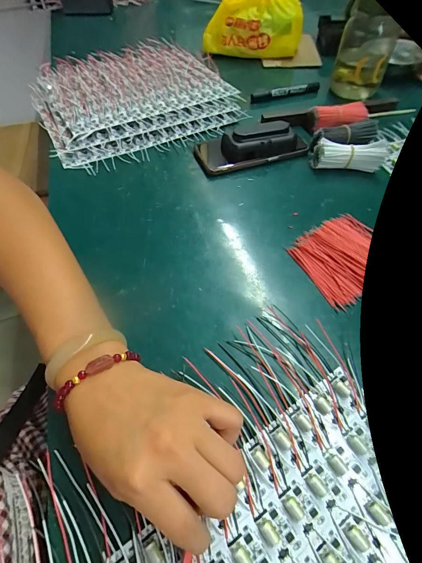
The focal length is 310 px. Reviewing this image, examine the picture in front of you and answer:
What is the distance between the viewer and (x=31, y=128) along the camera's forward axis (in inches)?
36.88

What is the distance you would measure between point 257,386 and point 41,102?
1.951 ft

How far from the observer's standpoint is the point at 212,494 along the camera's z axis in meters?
0.170

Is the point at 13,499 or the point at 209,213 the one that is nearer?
the point at 13,499

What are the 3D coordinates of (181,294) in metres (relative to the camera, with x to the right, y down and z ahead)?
(-0.031, 0.013, 0.320)

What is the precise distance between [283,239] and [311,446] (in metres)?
0.219

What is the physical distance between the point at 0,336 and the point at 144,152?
97.0 centimetres

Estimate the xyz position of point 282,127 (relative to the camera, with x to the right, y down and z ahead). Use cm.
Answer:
(10.2, -22.1, 43.8)

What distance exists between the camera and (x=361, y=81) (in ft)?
1.742

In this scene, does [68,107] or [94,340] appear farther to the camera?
[68,107]

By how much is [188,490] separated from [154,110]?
513 millimetres

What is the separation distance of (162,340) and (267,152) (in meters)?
0.313

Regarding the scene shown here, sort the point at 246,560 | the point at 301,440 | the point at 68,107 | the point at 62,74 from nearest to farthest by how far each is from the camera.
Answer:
the point at 246,560, the point at 301,440, the point at 68,107, the point at 62,74

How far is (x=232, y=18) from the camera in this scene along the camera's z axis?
60.0 centimetres

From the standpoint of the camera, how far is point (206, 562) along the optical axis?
197 mm

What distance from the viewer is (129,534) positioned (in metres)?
0.206

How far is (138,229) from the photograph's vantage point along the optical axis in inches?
14.83

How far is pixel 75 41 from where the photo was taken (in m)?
0.872

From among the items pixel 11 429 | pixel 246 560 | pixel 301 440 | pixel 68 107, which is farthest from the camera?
pixel 68 107

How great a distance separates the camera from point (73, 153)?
17.77 inches

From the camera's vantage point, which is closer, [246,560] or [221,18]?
[246,560]

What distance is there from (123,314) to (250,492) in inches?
7.35

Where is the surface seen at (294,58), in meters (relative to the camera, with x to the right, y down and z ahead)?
(0.168, -0.451, 0.619)
